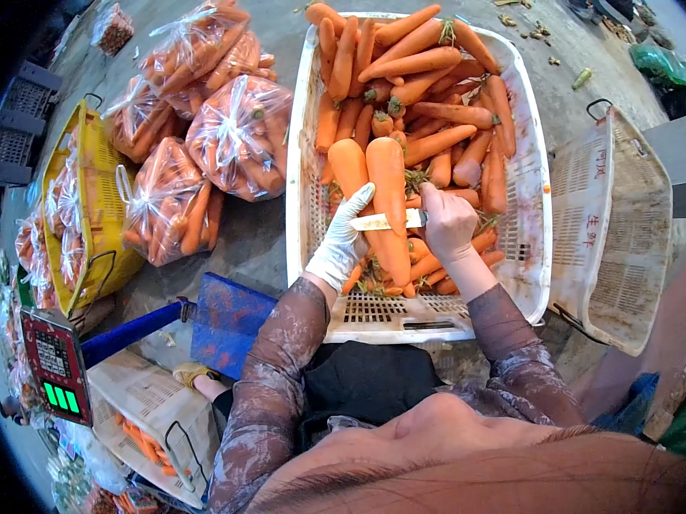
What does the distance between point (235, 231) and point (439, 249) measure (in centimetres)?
62.8

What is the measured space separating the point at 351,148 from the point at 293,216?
135 mm

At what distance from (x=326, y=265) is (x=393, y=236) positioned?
102mm

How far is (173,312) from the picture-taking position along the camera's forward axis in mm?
645

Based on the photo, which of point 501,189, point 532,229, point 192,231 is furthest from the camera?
point 192,231

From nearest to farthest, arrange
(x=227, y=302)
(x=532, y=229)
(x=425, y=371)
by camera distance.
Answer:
1. (x=425, y=371)
2. (x=532, y=229)
3. (x=227, y=302)

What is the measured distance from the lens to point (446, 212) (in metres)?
0.326

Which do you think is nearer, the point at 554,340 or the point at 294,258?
the point at 294,258

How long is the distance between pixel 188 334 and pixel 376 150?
873 millimetres

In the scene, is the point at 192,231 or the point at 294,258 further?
the point at 192,231

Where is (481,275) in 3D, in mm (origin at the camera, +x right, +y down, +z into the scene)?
(204, 27, 352)

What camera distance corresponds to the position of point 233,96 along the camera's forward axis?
0.485 metres

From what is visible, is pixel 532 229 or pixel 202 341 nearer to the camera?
pixel 532 229

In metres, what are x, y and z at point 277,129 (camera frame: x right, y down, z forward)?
(-0.159, -0.295, 0.549)

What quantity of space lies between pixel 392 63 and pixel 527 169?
0.344 m

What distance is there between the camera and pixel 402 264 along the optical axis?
0.339 meters

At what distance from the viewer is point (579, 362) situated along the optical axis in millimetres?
686

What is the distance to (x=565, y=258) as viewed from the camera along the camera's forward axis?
1.624 feet

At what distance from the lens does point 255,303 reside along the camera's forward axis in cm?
69.4

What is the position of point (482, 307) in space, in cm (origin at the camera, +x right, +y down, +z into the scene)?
(20.7, 7.5, 34.9)

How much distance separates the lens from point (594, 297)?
25.05 inches

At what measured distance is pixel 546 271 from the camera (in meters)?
0.381

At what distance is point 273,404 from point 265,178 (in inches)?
19.13
